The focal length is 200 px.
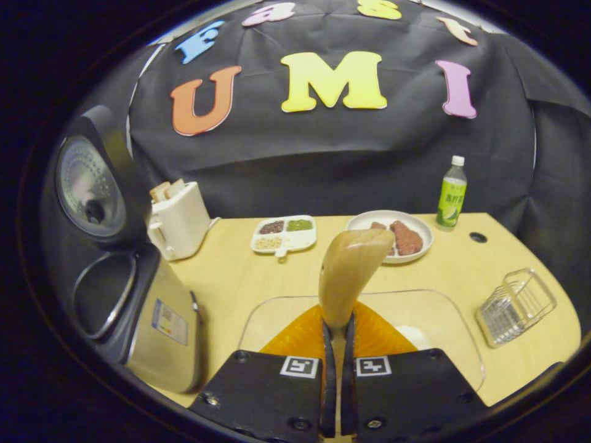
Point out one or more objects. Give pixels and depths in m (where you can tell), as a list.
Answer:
- smooth wooden spoon (348, 271): 0.083 m
- clear tray (431, 320)
- wire chopstick holder (514, 306)

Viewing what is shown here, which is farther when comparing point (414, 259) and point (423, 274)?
point (414, 259)

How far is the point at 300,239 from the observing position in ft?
1.55

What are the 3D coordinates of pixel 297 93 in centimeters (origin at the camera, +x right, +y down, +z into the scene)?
(-2.2, -48.8, 53.2)

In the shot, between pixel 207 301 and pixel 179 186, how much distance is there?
0.37m

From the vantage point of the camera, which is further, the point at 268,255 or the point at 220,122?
the point at 220,122

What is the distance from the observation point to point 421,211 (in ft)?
2.10

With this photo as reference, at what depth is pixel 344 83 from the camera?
491 millimetres

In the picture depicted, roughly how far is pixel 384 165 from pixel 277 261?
0.49m

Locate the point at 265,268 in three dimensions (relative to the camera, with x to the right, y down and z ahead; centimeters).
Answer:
(-6.6, 11.2, 40.5)

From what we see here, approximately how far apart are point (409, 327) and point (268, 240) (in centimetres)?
37.4

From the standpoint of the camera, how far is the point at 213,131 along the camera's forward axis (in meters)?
0.60

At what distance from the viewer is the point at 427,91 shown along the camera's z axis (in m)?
0.42

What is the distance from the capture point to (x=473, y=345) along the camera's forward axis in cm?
13.4

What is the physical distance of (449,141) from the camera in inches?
19.26

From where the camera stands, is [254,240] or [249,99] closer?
[254,240]

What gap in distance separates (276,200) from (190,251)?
365mm

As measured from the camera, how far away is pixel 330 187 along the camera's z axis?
2.161 ft
